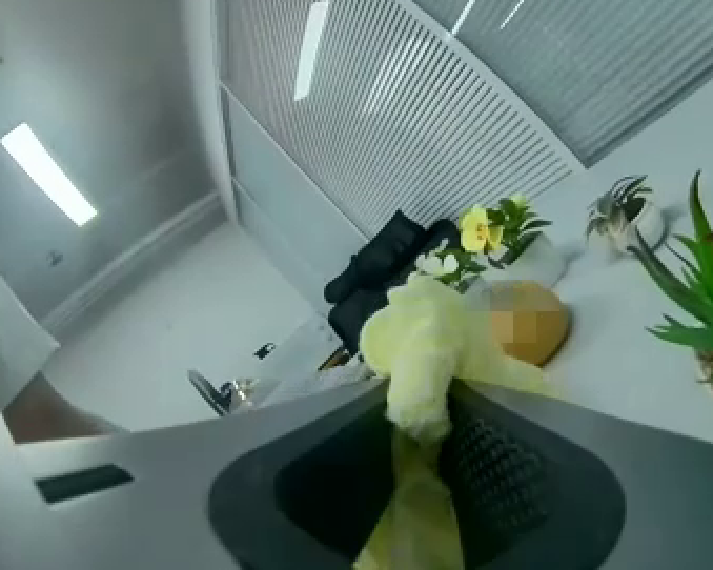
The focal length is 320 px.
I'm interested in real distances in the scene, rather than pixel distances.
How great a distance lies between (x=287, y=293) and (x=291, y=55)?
2748mm

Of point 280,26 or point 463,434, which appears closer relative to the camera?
point 463,434

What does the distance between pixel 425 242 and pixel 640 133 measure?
0.75 metres

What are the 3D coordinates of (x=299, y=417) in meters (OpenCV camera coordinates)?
(-0.015, 0.035, 0.084)

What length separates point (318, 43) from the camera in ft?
3.08

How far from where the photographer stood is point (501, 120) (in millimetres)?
678

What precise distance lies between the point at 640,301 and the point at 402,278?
94.4cm

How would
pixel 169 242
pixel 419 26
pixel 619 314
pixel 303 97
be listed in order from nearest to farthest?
1. pixel 619 314
2. pixel 419 26
3. pixel 303 97
4. pixel 169 242

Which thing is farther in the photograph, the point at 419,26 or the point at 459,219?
the point at 459,219

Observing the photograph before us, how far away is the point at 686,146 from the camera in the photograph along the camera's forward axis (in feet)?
0.86

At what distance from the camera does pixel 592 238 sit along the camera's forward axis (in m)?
0.27

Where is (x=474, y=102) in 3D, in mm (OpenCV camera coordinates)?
(298, -475, 695)

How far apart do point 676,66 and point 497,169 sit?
1.719ft

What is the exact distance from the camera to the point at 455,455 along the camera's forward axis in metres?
0.10

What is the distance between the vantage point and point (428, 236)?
1.08m

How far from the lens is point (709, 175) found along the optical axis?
197 millimetres

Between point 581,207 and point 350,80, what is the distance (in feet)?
2.89

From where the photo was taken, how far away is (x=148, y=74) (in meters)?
2.00

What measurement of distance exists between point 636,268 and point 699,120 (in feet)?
1.00

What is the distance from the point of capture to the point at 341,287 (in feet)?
5.95

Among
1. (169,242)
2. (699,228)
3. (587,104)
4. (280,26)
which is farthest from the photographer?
(169,242)

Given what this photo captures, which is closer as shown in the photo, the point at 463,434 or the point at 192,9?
the point at 463,434

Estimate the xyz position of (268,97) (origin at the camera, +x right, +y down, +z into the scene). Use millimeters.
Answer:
(-481, -918, 1432)
